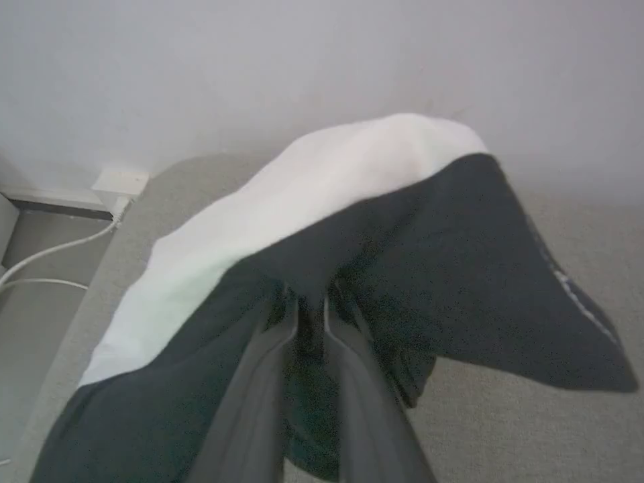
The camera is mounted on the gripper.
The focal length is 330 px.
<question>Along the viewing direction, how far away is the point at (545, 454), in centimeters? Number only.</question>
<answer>20.6</answer>
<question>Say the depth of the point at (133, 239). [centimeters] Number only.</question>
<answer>30.3</answer>
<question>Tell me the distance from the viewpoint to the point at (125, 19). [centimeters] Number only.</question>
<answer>37.0</answer>
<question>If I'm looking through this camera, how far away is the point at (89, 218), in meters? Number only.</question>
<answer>0.730</answer>
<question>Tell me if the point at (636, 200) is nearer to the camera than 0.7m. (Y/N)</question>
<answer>Y</answer>
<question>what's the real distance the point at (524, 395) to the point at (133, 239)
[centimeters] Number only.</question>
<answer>33.6</answer>
